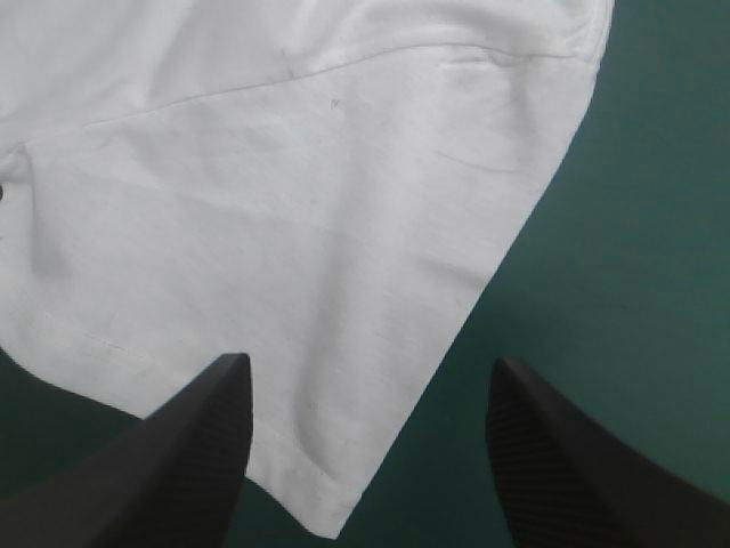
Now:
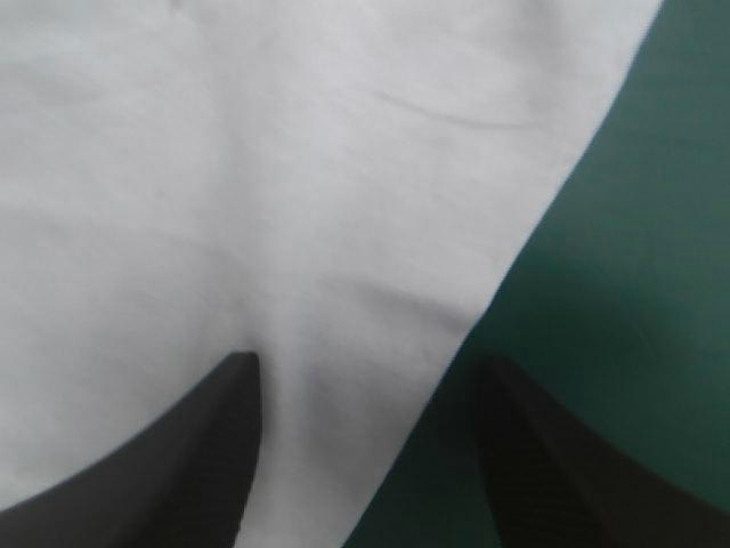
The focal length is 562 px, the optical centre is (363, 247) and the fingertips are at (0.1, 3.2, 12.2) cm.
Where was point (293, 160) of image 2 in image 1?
[390, 186]
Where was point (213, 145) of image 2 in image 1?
[346, 176]
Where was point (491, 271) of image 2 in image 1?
[496, 252]
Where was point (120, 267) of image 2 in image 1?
[283, 244]
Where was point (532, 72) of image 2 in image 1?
[520, 144]
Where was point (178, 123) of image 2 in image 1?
[327, 164]
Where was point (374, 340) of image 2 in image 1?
[428, 293]
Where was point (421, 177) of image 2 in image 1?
[459, 198]
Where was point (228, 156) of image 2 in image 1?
[354, 183]
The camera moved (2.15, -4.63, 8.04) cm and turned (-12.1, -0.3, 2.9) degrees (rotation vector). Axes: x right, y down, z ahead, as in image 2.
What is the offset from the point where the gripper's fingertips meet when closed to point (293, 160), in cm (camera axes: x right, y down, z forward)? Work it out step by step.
Match in image 1: (390, 186)
Lens distortion: small
Corrected for the turn = (390, 186) rotated by (12.1, 0.3, -2.9) degrees = (388, 60)
Parallax in y = 60 - 160 = -100 px
Pixels from centre = 60 - 247 = -187 px
Depth = (focal length * move down - pixels from centre * move ahead) / parallax = (562 * (-4.63) - (-187) * 8.04) / (-100) = (-2602.06 - (-1503.48)) / (-100) = -1098.58 / (-100) = 11.0 cm
Right of the camera = (x - centre x) * depth / focal length = (293 - 363) * 11.0 / 562 = -1.4 cm
Down from the camera = (y - centre y) * depth / focal length = (160 - 247) * 11.0 / 562 = -1.7 cm
Offset = (right, down, depth) - fingertips = (-1.4, -1.7, 11.0) - (0.1, 3.2, 12.2) = (-1.5, -4.9, -1.2) cm
Between the fingers? no
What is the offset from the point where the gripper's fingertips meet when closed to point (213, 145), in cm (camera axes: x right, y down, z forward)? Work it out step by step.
Match in image 1: (346, 176)
Lens distortion: small
Corrected for the turn = (346, 176) rotated by (12.1, 0.3, -2.9) degrees = (341, 51)
Parallax in x = 341 - 213 = 128 px
Pixels from centre = 341 - 363 = -22 px
Depth = (focal length * move right - pixels from centre * move ahead) / parallax = (562 * 2.15 - (-22) * 8.04) / 128 = (1208.3 - (-176.88)) / 128 = 1385.18 / 128 = 10.8 cm
Right of the camera = (x - centre x) * depth / focal length = (213 - 363) * 10.8 / 562 = -2.9 cm
Down from the camera = (y - centre y) * depth / focal length = (145 - 247) * 10.8 / 562 = -2.0 cm
Offset = (right, down, depth) - fingertips = (-2.9, -2.0, 10.8) - (0.1, 3.2, 12.2) = (-3.0, -5.2, -1.4) cm
Between the fingers? no
